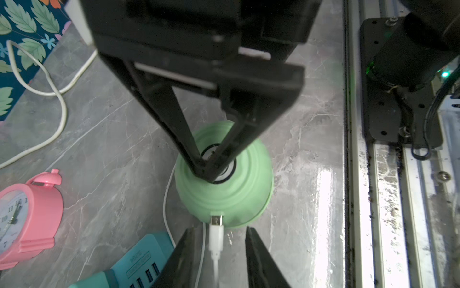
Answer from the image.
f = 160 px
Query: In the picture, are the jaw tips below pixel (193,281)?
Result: No
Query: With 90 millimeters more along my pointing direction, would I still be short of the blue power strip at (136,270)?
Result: No
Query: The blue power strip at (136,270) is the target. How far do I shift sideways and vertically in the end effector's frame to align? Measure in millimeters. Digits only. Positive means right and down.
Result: [-98, 116]
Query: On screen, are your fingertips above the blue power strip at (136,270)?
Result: Yes
